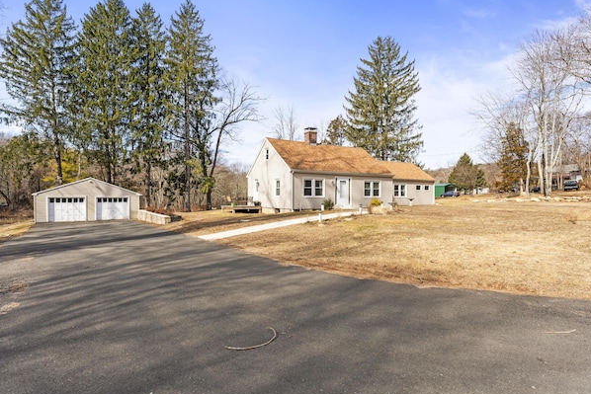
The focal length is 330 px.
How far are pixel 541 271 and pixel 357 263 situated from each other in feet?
12.0

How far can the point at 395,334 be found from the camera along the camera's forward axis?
3.77 m

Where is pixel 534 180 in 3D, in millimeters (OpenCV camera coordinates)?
(38780, -2721, 53626)

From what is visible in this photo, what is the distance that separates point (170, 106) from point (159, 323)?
28534 millimetres

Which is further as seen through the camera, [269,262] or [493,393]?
[269,262]

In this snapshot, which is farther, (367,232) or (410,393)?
(367,232)

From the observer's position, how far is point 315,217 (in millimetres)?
16415

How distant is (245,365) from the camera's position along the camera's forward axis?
3075mm

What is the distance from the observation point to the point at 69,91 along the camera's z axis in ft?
99.7

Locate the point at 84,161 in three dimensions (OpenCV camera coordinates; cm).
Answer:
(-2161, -364, 3459)

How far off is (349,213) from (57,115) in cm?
2720

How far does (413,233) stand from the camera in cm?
1095

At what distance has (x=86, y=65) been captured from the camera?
3062 centimetres

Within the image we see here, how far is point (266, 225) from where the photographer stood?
48.9 ft

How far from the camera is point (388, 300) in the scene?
16.5 feet

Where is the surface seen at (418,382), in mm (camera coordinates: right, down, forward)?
(1025, 1546, 2746)

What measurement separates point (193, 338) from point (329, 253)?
5702mm

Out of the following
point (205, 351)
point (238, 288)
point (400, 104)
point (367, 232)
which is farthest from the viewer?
point (400, 104)

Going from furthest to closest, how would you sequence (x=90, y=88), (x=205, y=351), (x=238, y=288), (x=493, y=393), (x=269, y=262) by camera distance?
1. (x=90, y=88)
2. (x=269, y=262)
3. (x=238, y=288)
4. (x=205, y=351)
5. (x=493, y=393)

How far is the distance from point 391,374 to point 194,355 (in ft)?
6.19

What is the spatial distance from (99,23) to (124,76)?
5.21m

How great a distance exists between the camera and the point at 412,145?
41.6 meters
